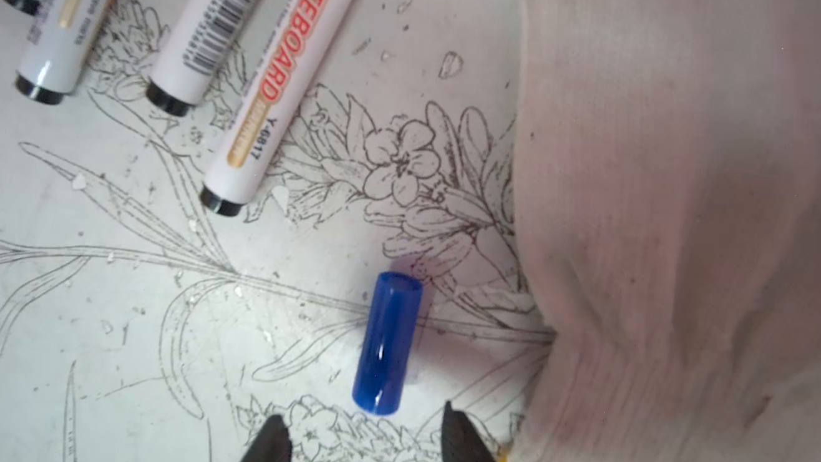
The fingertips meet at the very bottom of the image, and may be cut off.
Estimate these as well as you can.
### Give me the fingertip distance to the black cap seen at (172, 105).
9.3 cm.

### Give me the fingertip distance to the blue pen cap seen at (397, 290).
3.3 cm.

